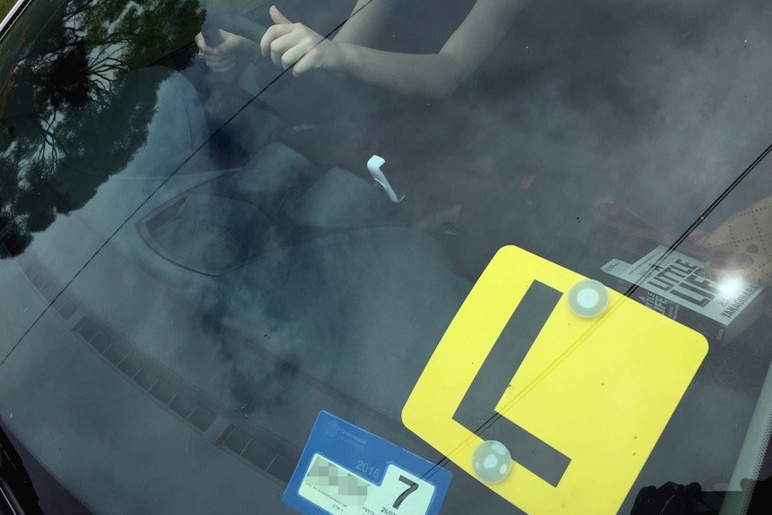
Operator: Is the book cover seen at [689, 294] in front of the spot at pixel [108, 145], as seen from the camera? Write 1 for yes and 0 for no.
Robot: 1
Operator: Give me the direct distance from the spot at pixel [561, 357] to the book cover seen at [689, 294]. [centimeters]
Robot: Estimated: 17.2 centimeters.
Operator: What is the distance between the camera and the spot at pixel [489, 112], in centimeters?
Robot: Approximately 102.8 centimeters.
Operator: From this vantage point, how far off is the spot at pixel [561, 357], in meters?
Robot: About 0.844 meters.
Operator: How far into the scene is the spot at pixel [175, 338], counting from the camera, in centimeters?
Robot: Around 98.6 centimeters.
